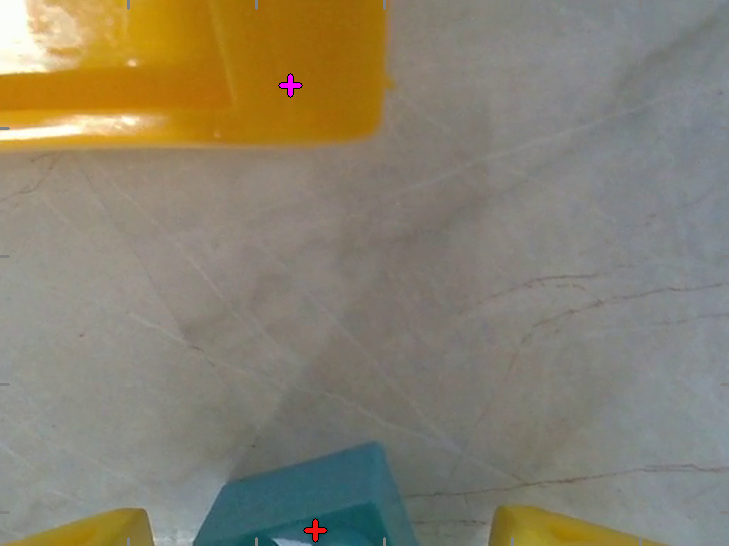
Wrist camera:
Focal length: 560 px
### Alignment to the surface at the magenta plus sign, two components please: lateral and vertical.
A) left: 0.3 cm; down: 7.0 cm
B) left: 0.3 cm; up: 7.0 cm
B

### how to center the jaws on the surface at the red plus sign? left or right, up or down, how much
left: 0.1 cm; up: 0.7 cm

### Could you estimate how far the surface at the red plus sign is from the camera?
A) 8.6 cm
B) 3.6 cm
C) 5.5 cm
A

